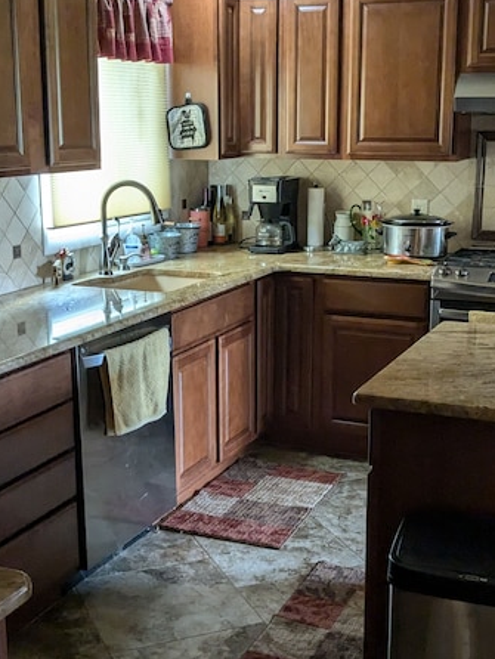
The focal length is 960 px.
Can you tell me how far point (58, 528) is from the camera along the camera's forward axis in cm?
318

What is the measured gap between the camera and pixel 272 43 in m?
4.81

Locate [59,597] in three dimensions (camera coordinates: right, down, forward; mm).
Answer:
(-641, 918, 3273)

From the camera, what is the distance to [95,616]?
10.4 ft

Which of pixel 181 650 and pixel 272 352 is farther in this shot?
pixel 272 352

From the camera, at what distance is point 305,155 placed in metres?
4.85

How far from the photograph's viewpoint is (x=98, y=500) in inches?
133

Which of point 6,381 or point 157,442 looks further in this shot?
point 157,442

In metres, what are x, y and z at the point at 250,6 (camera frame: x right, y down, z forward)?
(0.02, -1.61, 4.82)

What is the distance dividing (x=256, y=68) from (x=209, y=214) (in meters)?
0.82

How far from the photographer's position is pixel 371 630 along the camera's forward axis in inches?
104

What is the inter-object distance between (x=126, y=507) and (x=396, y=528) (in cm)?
136

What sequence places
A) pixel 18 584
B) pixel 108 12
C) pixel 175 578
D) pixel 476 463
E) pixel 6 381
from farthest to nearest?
1. pixel 108 12
2. pixel 175 578
3. pixel 6 381
4. pixel 476 463
5. pixel 18 584

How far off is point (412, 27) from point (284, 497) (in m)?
2.26

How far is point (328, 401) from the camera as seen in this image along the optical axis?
4674 mm

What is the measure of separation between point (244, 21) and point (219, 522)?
2523 millimetres

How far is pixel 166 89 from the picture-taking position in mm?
4911

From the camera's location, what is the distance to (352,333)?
4546mm

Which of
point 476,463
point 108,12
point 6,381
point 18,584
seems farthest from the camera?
point 108,12

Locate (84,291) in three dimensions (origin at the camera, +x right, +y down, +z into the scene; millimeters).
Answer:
(-655, -151, 3886)

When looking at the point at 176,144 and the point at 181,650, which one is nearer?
the point at 181,650

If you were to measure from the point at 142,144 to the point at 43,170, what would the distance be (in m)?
1.39

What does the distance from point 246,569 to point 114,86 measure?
2.34 m
